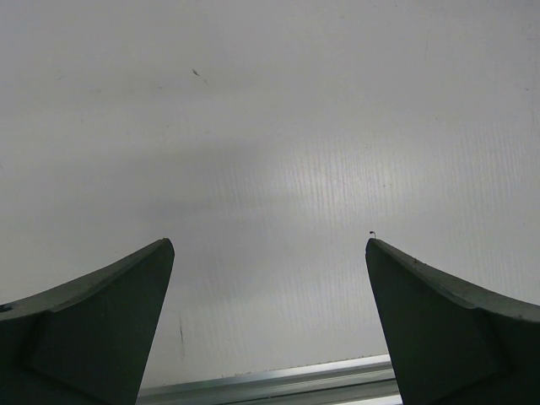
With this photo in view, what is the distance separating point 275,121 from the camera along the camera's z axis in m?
0.29

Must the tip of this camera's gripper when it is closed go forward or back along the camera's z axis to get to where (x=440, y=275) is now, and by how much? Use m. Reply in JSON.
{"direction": "back", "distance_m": 0.055}

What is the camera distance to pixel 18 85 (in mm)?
283

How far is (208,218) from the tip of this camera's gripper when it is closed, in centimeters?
15.0

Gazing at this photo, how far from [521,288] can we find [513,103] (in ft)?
0.56

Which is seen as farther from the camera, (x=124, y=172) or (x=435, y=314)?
(x=124, y=172)

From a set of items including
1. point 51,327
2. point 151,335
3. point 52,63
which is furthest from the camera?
point 52,63

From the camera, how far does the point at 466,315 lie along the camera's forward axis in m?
0.07

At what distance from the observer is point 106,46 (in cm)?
28.1

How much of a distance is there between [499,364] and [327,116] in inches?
9.89

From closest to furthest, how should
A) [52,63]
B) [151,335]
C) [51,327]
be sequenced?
[51,327] → [151,335] → [52,63]

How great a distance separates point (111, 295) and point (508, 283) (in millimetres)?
346

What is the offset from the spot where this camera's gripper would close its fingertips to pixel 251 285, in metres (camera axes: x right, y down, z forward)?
(-0.007, 0.051, 0.149)

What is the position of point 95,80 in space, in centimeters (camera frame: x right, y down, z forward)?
(-14.2, -11.2, 28.3)

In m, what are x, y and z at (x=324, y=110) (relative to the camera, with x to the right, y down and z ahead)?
(0.055, -0.087, 0.285)

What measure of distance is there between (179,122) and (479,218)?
11.21 inches

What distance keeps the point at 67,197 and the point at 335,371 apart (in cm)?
29.2

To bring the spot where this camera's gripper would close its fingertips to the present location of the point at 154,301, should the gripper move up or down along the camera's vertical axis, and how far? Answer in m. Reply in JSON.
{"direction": "down", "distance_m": 0.018}

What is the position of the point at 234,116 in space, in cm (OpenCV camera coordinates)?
(-2.3, -8.2, 28.5)

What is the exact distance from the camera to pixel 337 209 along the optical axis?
11.50 inches

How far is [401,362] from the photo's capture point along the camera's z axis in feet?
0.35

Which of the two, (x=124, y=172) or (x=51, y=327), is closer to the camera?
(x=51, y=327)

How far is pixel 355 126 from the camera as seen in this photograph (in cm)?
28.6

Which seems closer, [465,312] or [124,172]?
[465,312]

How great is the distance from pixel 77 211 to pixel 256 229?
0.16m

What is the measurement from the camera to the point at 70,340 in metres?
0.08

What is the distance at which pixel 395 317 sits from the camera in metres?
0.11
